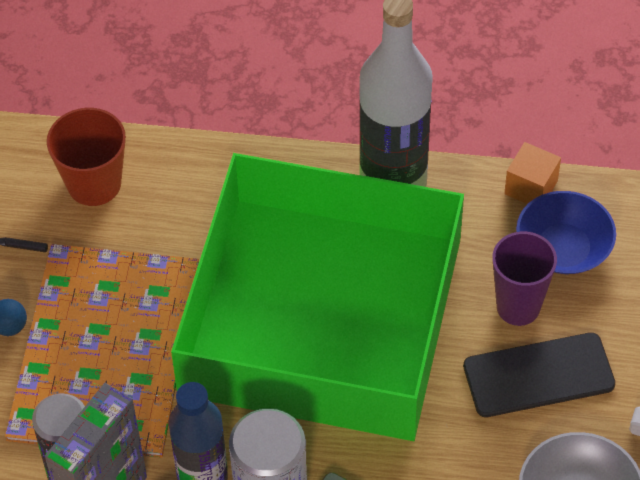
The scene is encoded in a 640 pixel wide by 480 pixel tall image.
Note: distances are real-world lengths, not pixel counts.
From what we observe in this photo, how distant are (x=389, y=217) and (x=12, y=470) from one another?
489mm

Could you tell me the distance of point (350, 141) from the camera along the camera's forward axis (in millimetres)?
3395

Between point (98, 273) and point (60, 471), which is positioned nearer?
point (60, 471)

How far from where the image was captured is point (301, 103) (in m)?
3.441

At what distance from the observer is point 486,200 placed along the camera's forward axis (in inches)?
88.59

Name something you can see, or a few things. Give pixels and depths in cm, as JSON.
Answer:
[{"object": "ball", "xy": [11, 317], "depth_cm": 213.2}, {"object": "bottle", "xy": [197, 436], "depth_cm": 194.8}]

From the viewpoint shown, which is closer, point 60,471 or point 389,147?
point 60,471

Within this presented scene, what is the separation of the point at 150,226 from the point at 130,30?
4.437 ft

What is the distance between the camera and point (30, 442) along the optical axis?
2.088 meters

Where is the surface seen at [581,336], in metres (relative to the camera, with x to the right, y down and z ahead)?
(0.276, 0.102, 2.141)

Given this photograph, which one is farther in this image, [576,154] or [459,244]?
[576,154]

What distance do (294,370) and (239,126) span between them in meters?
1.332

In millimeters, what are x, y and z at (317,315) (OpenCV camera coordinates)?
(-3, 81, 2166)

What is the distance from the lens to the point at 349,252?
2211 mm

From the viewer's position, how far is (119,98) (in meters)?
3.452

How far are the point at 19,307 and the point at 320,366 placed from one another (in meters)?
0.324

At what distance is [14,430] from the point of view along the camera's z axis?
2.086m

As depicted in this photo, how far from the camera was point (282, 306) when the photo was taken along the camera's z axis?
2.173 m
